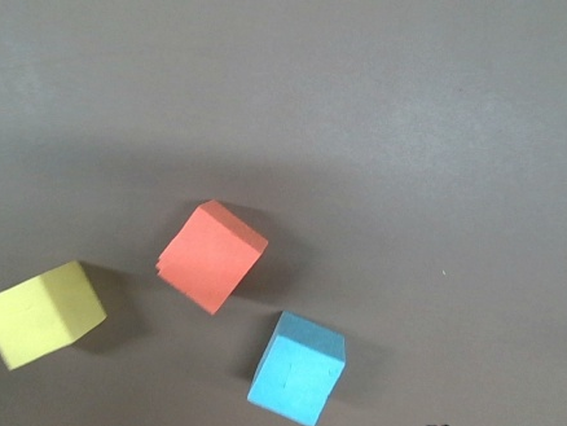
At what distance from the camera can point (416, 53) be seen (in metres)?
0.400

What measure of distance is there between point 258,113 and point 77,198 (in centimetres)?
17.4

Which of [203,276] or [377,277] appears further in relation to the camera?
[377,277]

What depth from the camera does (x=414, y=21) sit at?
39.8 centimetres

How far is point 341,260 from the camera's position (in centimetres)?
42.7

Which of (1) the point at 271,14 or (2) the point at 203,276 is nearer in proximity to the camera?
(2) the point at 203,276

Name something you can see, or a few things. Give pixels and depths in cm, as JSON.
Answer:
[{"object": "light blue block", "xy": [297, 369], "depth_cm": 38.3}]

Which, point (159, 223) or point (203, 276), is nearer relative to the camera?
point (203, 276)

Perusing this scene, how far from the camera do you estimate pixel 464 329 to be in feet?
1.385

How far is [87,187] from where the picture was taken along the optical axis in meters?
0.441

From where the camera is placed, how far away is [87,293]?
0.441 meters

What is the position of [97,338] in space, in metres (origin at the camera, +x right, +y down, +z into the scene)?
(-0.169, 0.115, 0.458)

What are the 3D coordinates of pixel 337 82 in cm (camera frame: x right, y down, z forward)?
(4.4, -10.4, 40.9)

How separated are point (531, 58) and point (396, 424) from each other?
0.331m

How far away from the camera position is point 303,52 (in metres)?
0.409

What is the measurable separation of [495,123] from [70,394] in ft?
1.470

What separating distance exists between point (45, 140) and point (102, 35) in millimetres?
100

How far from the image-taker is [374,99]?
0.408 metres
